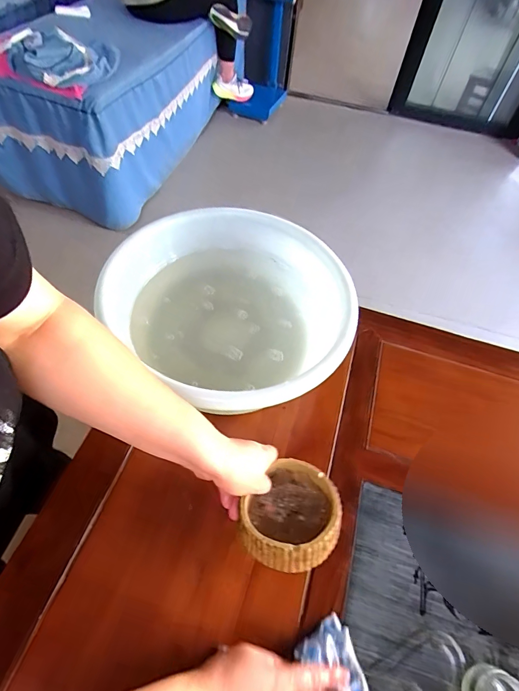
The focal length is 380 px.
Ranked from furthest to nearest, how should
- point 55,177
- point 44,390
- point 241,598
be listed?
point 55,177
point 241,598
point 44,390

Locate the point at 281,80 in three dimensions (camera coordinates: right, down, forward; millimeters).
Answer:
(139, -1641, 2332)

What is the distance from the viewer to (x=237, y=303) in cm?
63.4

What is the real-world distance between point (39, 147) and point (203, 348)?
1.516m

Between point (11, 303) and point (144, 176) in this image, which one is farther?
point (144, 176)

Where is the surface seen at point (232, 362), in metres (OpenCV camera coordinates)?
(-0.040, 0.025, 0.577)

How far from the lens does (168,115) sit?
5.907 ft

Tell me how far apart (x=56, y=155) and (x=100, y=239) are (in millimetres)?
374

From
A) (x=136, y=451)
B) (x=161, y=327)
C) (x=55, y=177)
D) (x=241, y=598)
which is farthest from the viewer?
(x=55, y=177)

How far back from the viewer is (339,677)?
416mm

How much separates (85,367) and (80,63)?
155.4 cm

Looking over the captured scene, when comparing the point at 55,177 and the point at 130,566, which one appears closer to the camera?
the point at 130,566

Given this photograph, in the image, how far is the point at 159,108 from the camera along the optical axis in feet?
5.734

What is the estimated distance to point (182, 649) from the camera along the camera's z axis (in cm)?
43.6

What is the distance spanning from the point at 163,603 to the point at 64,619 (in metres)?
0.114

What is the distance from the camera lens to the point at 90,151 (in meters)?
1.502

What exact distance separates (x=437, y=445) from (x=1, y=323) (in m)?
0.626

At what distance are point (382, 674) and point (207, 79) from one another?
8.234 feet

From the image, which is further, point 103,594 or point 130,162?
point 130,162

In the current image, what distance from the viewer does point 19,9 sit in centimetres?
194.5

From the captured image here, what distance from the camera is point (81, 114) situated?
140.5cm

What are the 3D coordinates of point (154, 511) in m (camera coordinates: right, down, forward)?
(-0.143, 0.226, 0.519)

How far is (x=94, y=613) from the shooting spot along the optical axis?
45.6cm
